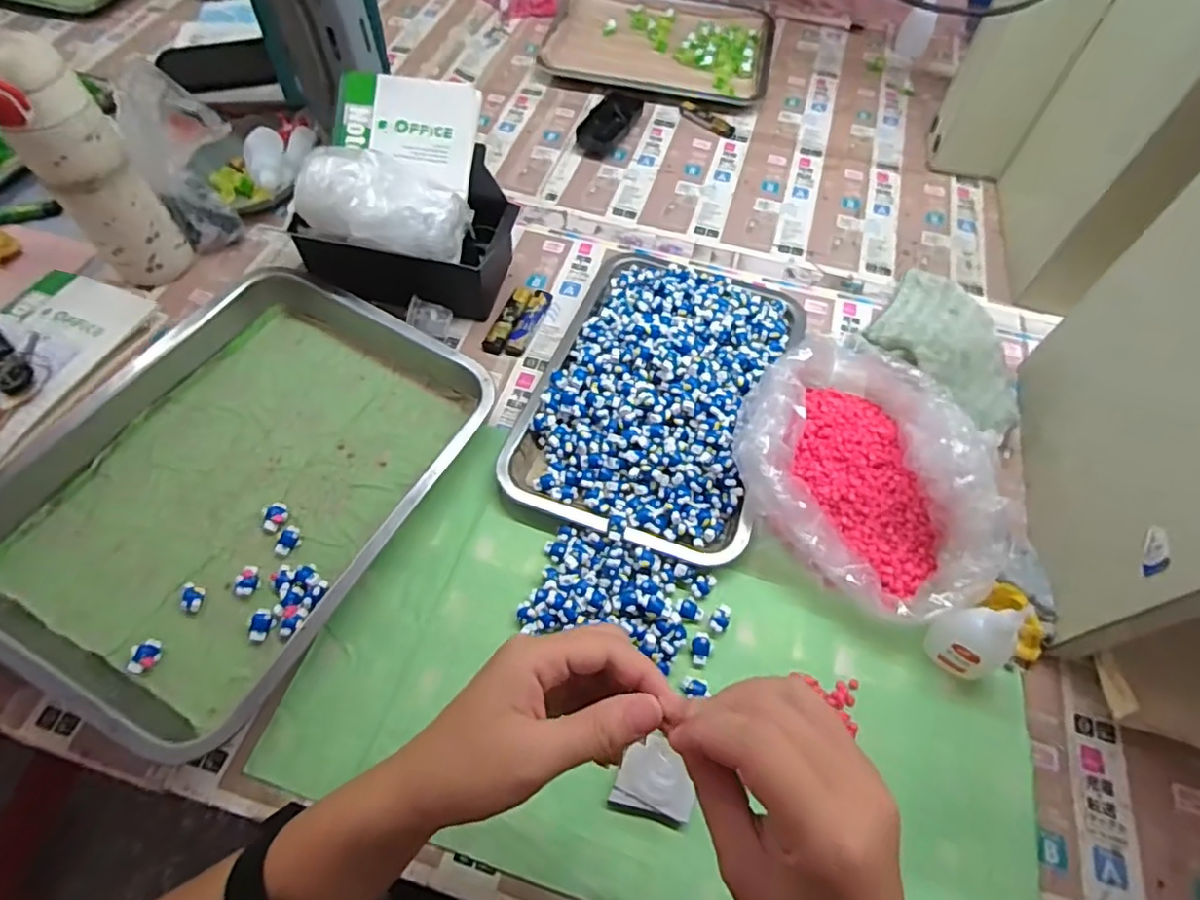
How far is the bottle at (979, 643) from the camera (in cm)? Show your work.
Edges: (922, 643), (1017, 643)
True size ≈ 6.3 cm
Apparent size = 1017 − 922 = 95 px
Focal length ≈ 620 px
Distance = focal length × true size / apparent size = 620 × 6.3 / 95 = 41.1 cm
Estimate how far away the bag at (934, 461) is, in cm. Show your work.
Edges: (766, 371), (991, 588)
True size ≈ 24.3 cm
Apparent size = √((991 − 766)² + (588 − 371)²) = 313 px
Distance = focal length × true size / apparent size = 620 × 24.3 / 313 = 48.1 cm
